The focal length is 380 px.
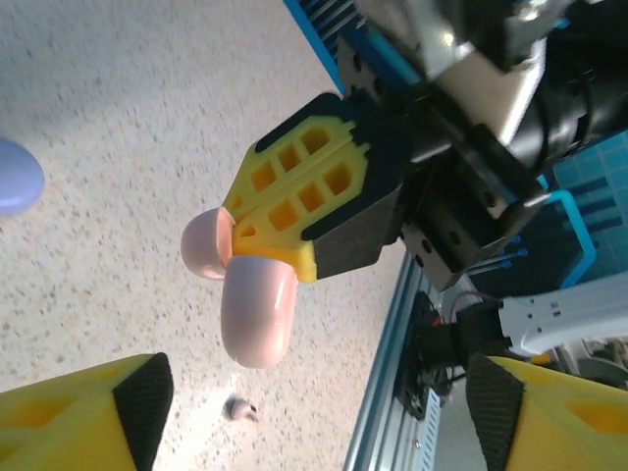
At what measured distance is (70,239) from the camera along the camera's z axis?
259 mm

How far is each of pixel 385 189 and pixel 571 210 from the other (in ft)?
2.389

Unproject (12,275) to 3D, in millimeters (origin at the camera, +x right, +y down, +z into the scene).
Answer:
(-183, 24, 229)

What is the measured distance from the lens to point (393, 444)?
461 millimetres

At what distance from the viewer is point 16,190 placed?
22.7 centimetres

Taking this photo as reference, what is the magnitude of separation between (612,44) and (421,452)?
1.653 ft

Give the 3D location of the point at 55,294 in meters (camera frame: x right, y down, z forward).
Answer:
(-0.166, 0.038, 0.243)

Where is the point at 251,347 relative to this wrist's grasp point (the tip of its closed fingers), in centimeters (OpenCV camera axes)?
(-1.9, -0.2, 1.7)

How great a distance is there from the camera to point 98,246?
0.893 ft

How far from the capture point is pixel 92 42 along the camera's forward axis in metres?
0.318

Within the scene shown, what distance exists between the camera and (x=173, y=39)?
390 mm

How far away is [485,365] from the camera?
8.5 cm

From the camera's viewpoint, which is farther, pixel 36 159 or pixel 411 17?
pixel 36 159

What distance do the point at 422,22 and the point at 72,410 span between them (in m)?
0.116

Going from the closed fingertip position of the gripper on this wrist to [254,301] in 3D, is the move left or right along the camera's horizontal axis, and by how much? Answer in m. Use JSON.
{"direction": "left", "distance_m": 0.018}

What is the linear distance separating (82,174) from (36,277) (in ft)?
0.272

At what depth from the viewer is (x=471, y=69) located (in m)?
0.119

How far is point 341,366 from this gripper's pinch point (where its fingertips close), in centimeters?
36.0

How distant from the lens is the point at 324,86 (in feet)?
2.012

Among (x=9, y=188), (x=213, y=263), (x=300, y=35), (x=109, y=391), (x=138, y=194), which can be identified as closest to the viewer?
(x=109, y=391)

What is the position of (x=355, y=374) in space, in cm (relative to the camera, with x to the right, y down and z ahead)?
(4.9, 16.3, 44.6)

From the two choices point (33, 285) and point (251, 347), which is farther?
point (33, 285)

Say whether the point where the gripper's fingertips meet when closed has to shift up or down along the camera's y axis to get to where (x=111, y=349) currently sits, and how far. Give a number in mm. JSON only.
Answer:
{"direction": "down", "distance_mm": 44}

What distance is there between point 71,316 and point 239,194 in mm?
178

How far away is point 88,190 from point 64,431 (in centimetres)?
25.8

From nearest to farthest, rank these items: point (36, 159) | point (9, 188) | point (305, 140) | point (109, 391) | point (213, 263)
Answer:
1. point (109, 391)
2. point (213, 263)
3. point (305, 140)
4. point (9, 188)
5. point (36, 159)

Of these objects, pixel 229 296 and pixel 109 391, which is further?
pixel 229 296
